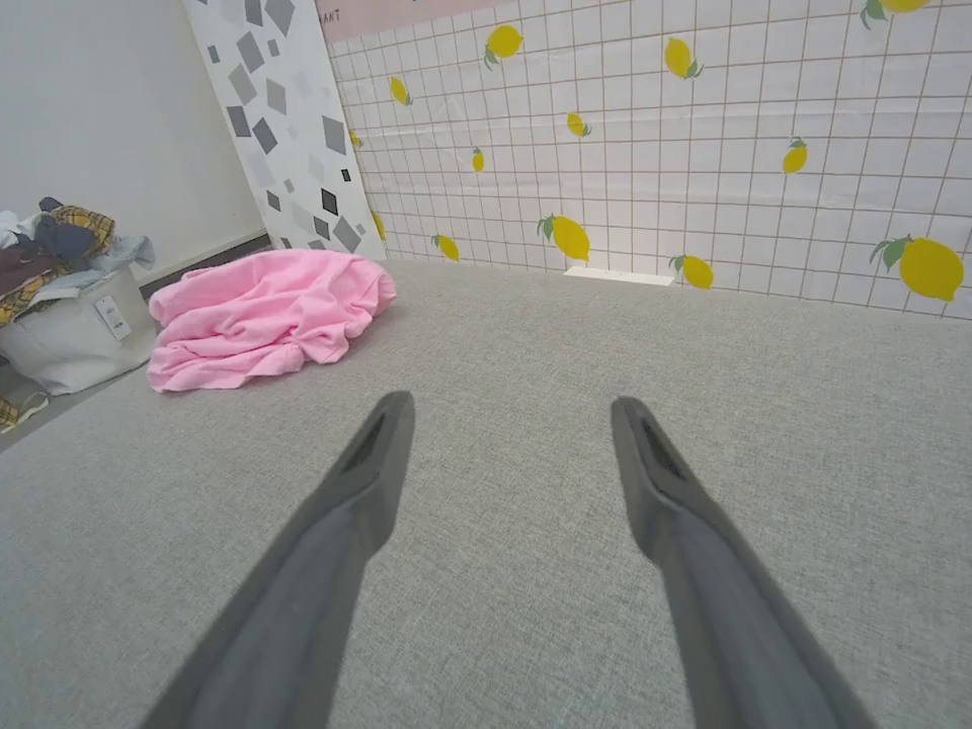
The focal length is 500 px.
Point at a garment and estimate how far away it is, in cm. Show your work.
Pixel: (266, 312)
Edges: (157, 343), (392, 283)
Span in pixels = sqrt((392 - 157)^2 + (343 - 283)^2) = 243 px
Physical span ≈ 19.6 cm
Depth = focal length * physical span / span in pixels = 500 * 19.6 / 243 = 40.3 cm
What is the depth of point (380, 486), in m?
0.085
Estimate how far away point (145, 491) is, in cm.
30.4
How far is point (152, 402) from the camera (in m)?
0.395
